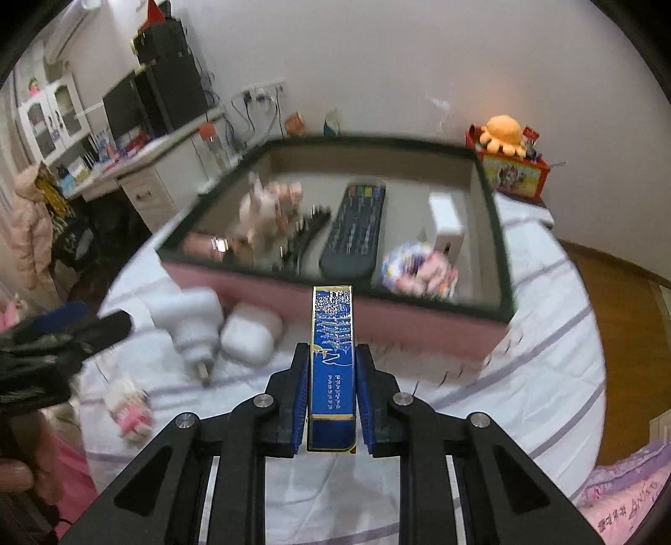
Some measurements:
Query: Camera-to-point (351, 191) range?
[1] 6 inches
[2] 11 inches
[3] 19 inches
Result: [2]
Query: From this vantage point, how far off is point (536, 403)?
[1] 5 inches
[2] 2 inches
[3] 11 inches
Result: [1]
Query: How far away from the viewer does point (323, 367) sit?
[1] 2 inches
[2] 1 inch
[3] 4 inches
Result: [3]
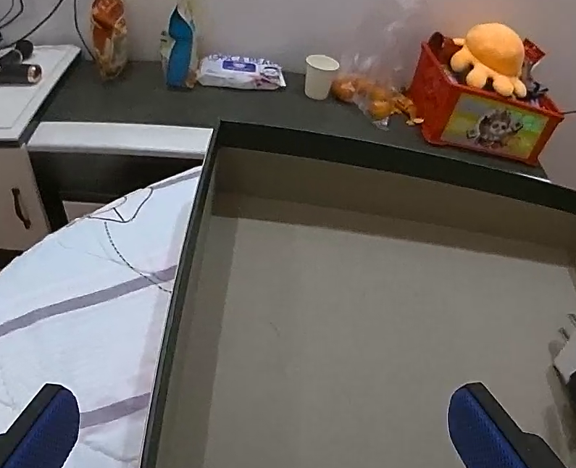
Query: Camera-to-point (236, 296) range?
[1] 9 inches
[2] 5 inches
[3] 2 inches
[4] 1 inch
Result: [1]
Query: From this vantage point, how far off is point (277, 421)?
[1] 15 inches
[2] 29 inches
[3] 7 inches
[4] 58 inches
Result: [3]
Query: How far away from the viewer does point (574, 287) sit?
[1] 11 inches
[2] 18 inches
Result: [1]
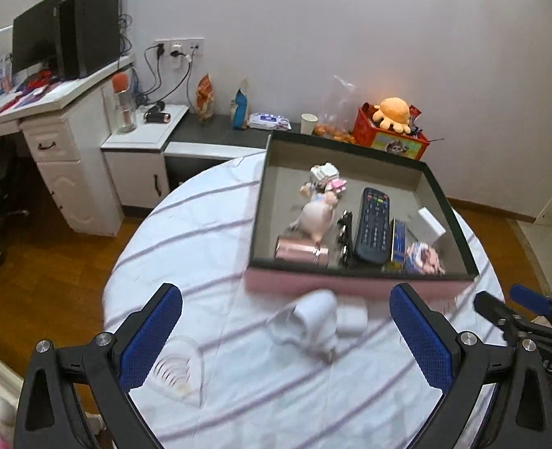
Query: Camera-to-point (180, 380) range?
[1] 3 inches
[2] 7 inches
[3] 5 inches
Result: [2]
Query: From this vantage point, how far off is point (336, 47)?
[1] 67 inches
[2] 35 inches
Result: [2]
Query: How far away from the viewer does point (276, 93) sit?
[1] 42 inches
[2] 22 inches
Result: [1]
